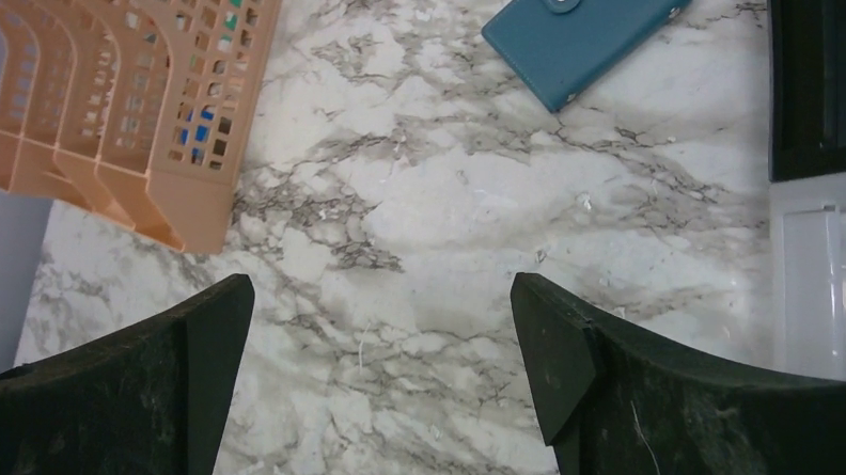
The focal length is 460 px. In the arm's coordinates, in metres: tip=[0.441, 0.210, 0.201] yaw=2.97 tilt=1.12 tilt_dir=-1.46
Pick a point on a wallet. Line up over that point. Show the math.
Wallet: pixel (588, 11)
Going straight down, the gripper lands at: (528, 291)
Offset right in the picture: about 0.053 m
Offset up in the picture: about 0.172 m
Picture right, in the arm's axes = (cos(yaw), sin(yaw)) = (cos(2.97), sin(2.97)) = (-0.985, 0.171)
Picture up, in the arm's axes = (-sin(yaw), cos(yaw)) = (-0.171, -0.985)
Move = offset right * picture right + offset up * picture up = 0.053 * (-0.985, 0.171) + 0.172 * (-0.171, -0.985) = (-0.082, -0.160) m
New position = tip + move = (0.441, 0.210) + (-0.082, -0.160) = (0.359, 0.050) m
Length of the move = sqrt((-0.082)^2 + (-0.160)^2) = 0.180 m
Lined up before moving (within 0.02 m)? 0.180 >= 0.02, so no
